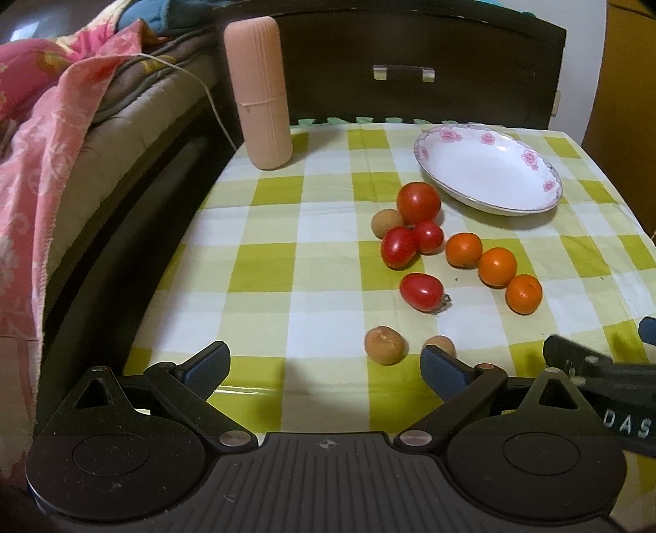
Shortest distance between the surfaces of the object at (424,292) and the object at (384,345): 3.3 cm
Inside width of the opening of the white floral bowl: 17.3 cm
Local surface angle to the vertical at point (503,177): 86°
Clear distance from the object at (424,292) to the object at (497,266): 4.2 cm
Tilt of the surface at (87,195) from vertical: 7°
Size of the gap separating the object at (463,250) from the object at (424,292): 3.5 cm
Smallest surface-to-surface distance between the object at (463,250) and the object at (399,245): 2.7 cm
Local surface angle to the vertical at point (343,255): 90°
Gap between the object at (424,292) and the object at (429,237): 4.0 cm
